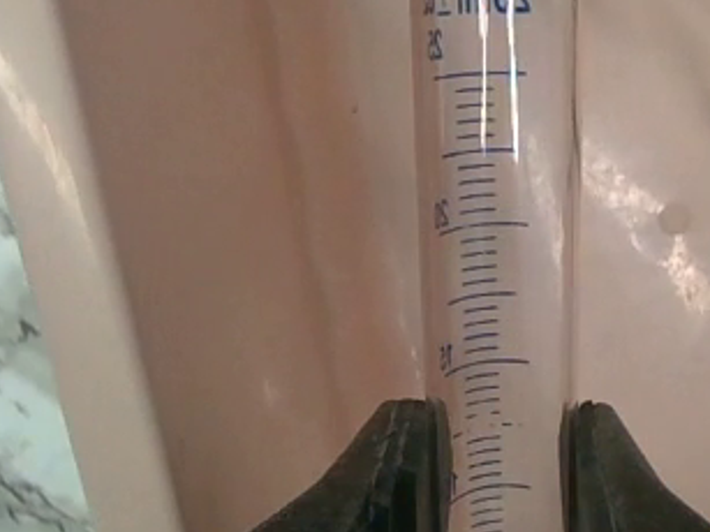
1. Estimate depth: point x=429, y=146. Measure in cm. Number only.
14.5
2. Note to self: check how much farther point x=84, y=514 is from the camera than point x=68, y=299. Measure in cm. Number only.
16.1
3. Tell me the distance from the viewpoint to point x=496, y=170. Measure in cm. Number only.
14.0
4. How far does the camera sit from point x=181, y=144? Measure in cm. Number only.
16.2
5. From the camera's point of view, which is nearer: point x=163, y=128 or point x=109, y=355?
point x=109, y=355
6. need distance point x=496, y=170 to point x=109, y=355
Measure in cm. Number only.
5.6
